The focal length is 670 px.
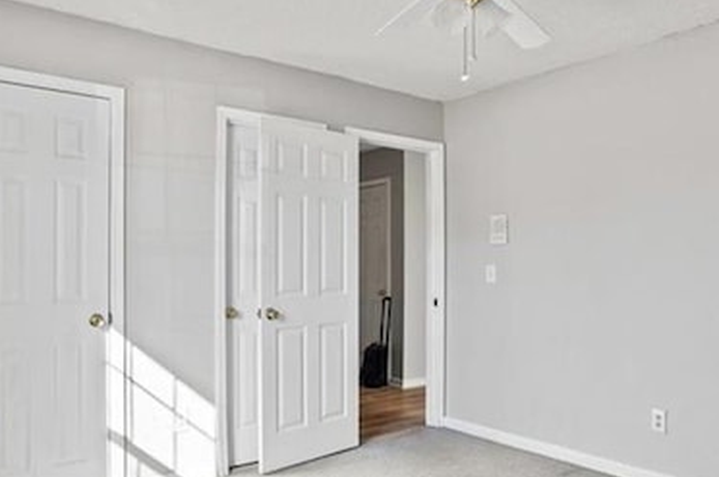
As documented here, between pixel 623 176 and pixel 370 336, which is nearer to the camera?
pixel 623 176

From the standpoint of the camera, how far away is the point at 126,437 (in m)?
3.41

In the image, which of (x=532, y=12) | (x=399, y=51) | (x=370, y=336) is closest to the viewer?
(x=532, y=12)

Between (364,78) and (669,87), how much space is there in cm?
184

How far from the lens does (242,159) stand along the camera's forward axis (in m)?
3.94

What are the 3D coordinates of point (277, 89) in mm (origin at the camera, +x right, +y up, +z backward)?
(-488, 894, -4062)

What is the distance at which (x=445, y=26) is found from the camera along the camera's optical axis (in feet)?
8.56

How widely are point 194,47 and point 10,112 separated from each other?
1.03m

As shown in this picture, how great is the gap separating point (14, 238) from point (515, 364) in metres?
2.98

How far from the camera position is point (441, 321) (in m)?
4.84

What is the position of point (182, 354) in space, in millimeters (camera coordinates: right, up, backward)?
(-940, -621, -3595)

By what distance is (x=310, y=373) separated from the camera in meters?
4.03

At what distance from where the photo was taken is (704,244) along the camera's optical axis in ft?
10.9

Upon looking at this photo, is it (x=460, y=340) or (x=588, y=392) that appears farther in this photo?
(x=460, y=340)

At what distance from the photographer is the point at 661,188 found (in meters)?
3.53

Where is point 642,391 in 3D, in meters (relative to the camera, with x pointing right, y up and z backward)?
(1.55, -0.84, -3.58)

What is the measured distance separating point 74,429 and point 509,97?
3241 mm

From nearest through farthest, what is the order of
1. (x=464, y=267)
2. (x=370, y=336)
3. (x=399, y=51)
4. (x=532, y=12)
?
(x=532, y=12) < (x=399, y=51) < (x=464, y=267) < (x=370, y=336)

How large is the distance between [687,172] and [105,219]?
9.76 ft

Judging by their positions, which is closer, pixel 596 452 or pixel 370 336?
pixel 596 452

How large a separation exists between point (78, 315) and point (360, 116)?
2.16 metres

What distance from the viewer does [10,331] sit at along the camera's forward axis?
3.10 meters

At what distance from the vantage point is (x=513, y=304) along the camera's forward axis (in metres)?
4.36
